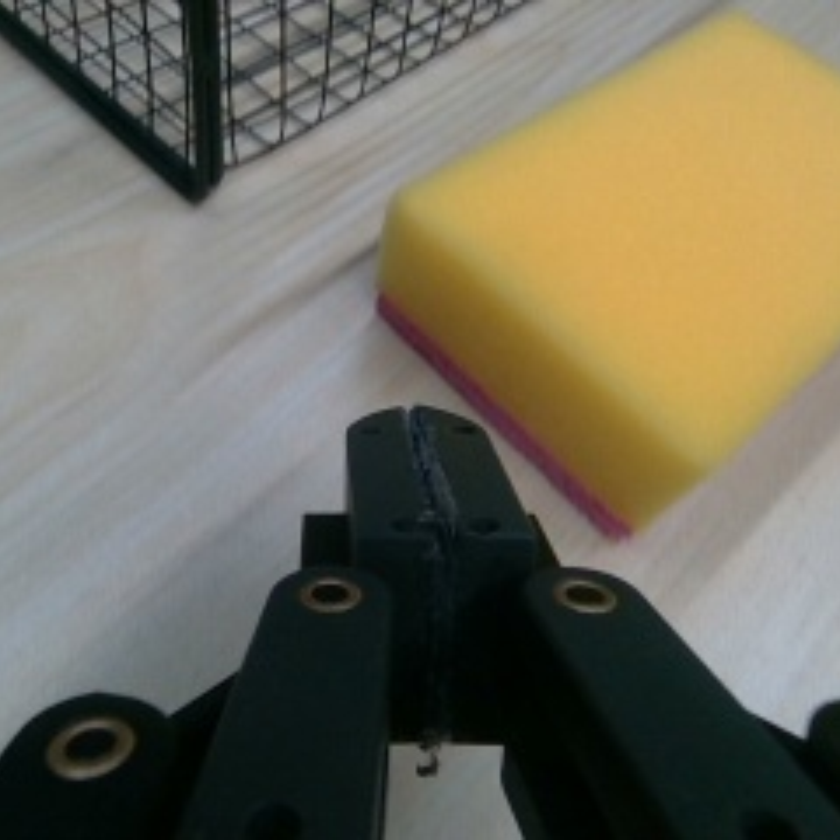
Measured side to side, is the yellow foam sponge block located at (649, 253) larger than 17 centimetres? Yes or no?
No.

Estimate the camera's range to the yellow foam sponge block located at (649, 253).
134 millimetres.

